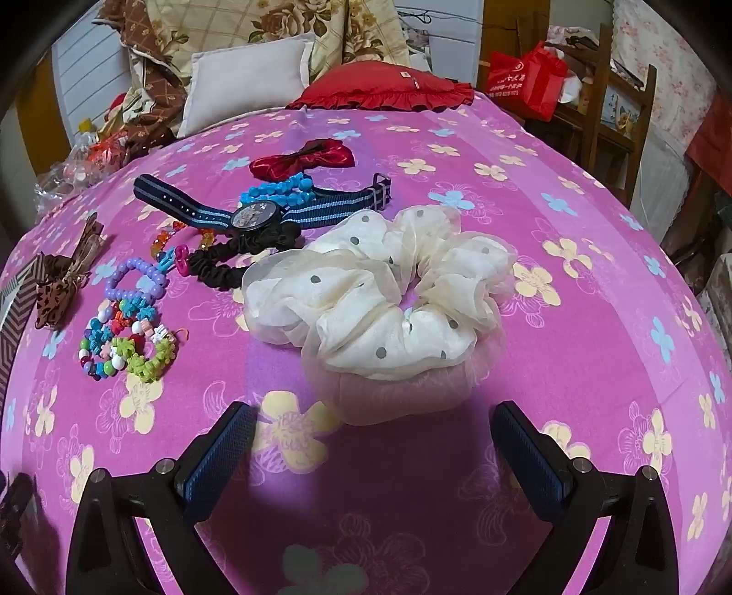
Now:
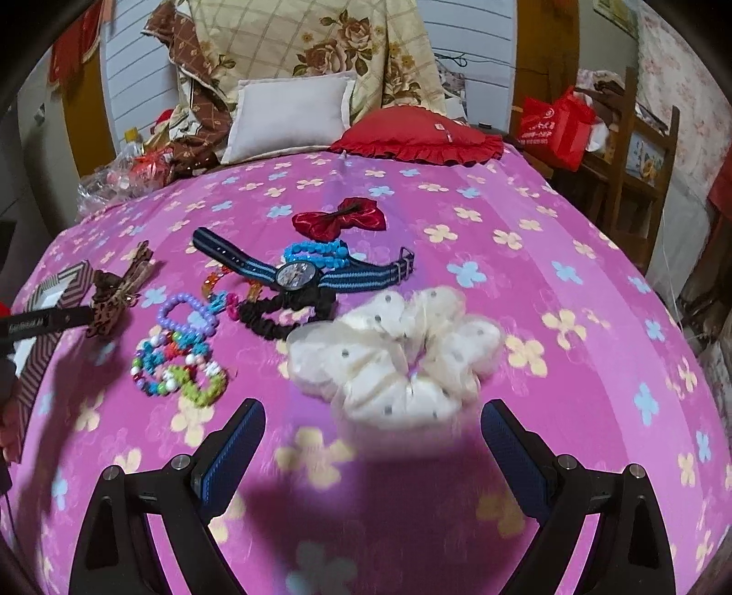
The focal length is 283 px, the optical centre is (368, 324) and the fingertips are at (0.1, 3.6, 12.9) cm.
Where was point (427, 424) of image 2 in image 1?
[435, 368]
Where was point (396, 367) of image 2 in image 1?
[385, 296]
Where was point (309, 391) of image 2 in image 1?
[273, 340]
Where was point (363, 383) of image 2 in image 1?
[343, 316]
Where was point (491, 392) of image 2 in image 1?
[506, 326]
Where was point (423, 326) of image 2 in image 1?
[414, 246]
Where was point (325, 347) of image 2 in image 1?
[289, 278]
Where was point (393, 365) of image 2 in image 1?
[380, 293]
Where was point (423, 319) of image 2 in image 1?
[412, 239]
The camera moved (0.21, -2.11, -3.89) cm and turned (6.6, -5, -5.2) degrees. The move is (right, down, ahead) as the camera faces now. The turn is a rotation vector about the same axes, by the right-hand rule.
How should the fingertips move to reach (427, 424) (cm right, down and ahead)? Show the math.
Same point in image 1: (435, 368)
Lens distortion: too large to triangulate
Depth by eye ~ 14.7 cm
Right of the camera ~ 3.3 cm
Down from the camera ~ 5.5 cm
From the fingertips = (right, down, depth) - fingertips = (3.3, 5.5, 14.7) - (0.1, 3.6, 12.9) = (3.2, 1.9, 1.8) cm
Between the fingers? no
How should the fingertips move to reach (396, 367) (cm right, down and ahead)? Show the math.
Same point in image 1: (385, 296)
Lens distortion: small
Without the rotation = (385, 296) rotated by (-6.6, 5, 5.2) degrees = (411, 331)
Disparity in y = 331 - 367 = -36 px
Pixels from centre = 331 - 324 = 7 px
Depth = (focal length * move down - pixels from centre * move ahead) / disparity = (283 * (-2.11) - 7 * (-3.89)) / (-36) = (-597.13 - (-27.23)) / (-36) = -569.9 / (-36) = 15.8 cm
Right of the camera = (x - centre x) * depth / focal length = (396 - 368) * 15.8 / 283 = 1.6 cm
Down from the camera = (y - centre y) * depth / focal length = (367 - 324) * 15.8 / 283 = 2.4 cm
From the fingertips = (right, down, depth) - fingertips = (1.6, 2.4, 15.8) - (0.1, 3.6, 12.9) = (1.5, -1.2, 2.9) cm
Between the fingers? no
